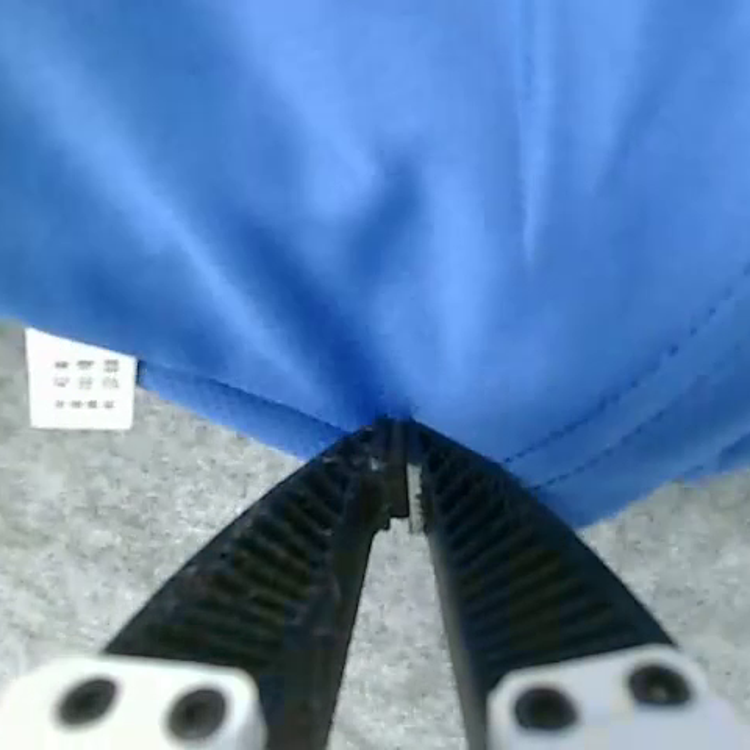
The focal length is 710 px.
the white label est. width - 0.021 m
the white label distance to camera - 0.130 m
